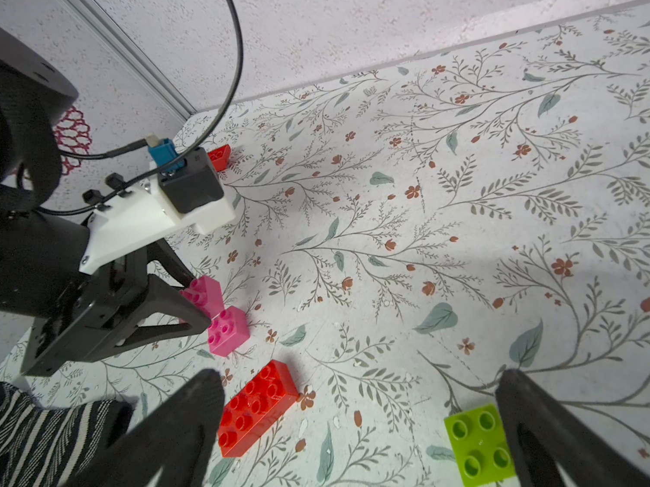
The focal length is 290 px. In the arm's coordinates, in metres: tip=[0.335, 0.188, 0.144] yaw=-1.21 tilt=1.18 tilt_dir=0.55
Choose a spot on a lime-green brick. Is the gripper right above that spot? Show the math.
Lime-green brick: at (476, 444)
Going straight down, the gripper lands at: (446, 429)
Error right in the picture ≈ 0.019 m
Error up in the picture ≈ -0.009 m
Picture right, in the arm's axes = (cos(yaw), sin(yaw)) = (cos(-1.21), sin(-1.21)) = (0.353, -0.936)
Picture up, in the arm's axes = (-sin(yaw), cos(yaw)) = (0.936, 0.353)
Move = error right × picture right + error up × picture up = 0.019 × (0.353, -0.936) + (-0.009) × (0.936, 0.353) = (-0.002, -0.021) m
New position = tip + move = (0.335, 0.188) + (-0.002, -0.021) = (0.333, 0.167) m
Distance to move = √((-0.002)² + (-0.021)²) = 0.021 m
Lined up (within 0.02 m)? 0.021 ≥ 0.02, so no
